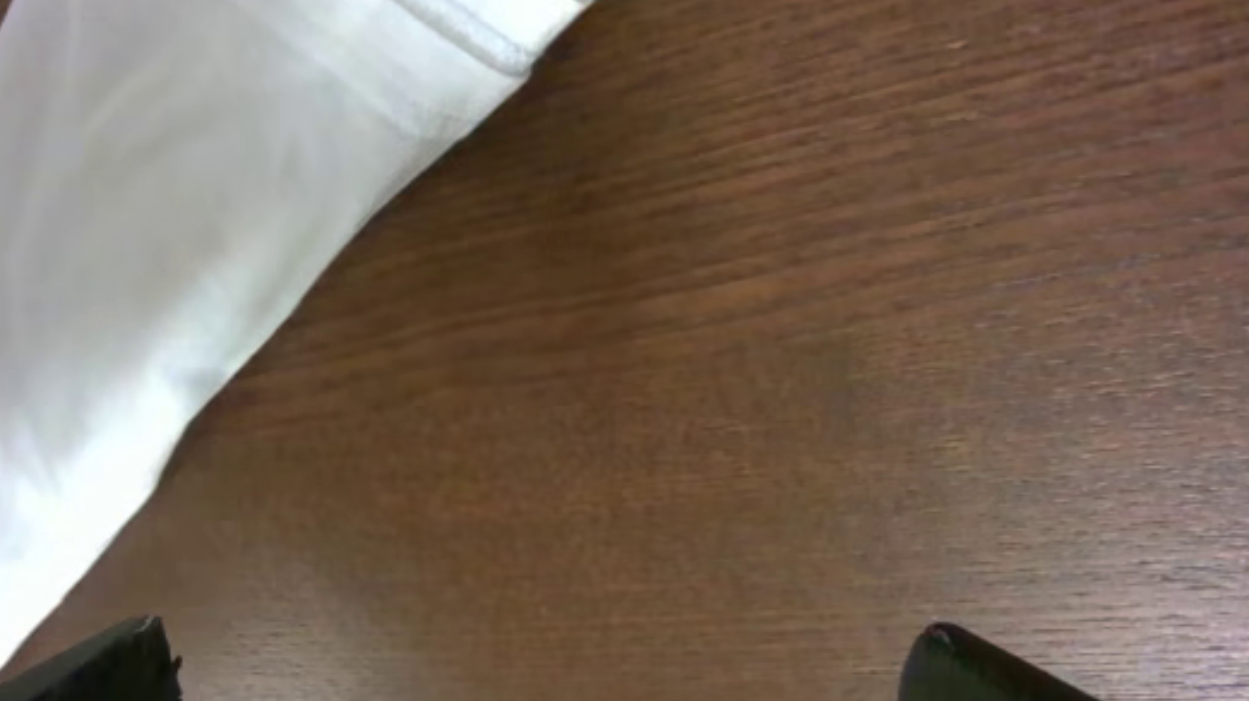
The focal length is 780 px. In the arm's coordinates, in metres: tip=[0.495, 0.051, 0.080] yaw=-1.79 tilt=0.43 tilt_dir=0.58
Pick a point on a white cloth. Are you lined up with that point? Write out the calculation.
White cloth: pixel (99, 224)
Spot straight below the gripper: (660, 481)
Gap right in the image ≈ -0.155 m
Gap up in the image ≈ 0.059 m
Image right, in the arm's axes = (cos(yaw), sin(yaw)) = (cos(-1.79), sin(-1.79)) = (-0.217, -0.976)
Image up, in the arm's axes = (-sin(yaw), cos(yaw)) = (0.976, -0.217)
Move = gap right * image right + gap up * image up = -0.155 * (-0.217, -0.976) + 0.059 * (0.976, -0.217) = (0.091, 0.138) m
Target = tip + move = (0.495, 0.051) + (0.091, 0.138) = (0.586, 0.189) m
Distance to move = sqrt(0.091^2 + 0.138^2) = 0.165 m
Lined up (within 0.02 m)? 0.165 >= 0.02, so no
